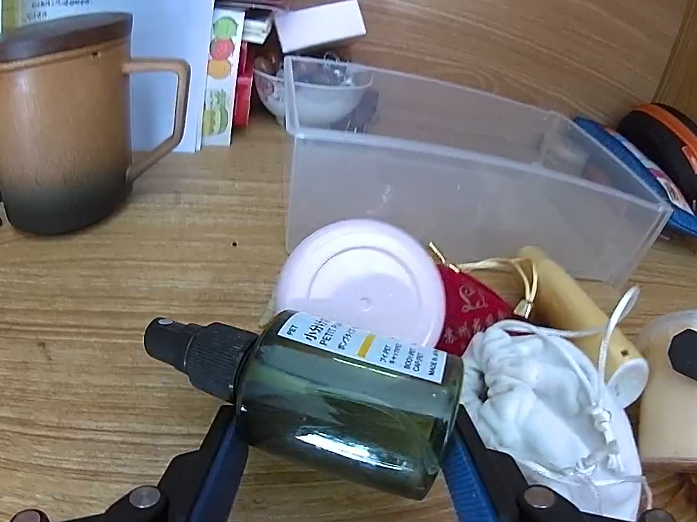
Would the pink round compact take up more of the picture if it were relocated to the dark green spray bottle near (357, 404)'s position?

yes

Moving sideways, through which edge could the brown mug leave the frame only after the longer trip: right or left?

right

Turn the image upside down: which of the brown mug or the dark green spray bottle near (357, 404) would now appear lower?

the brown mug

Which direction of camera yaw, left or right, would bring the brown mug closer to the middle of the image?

left

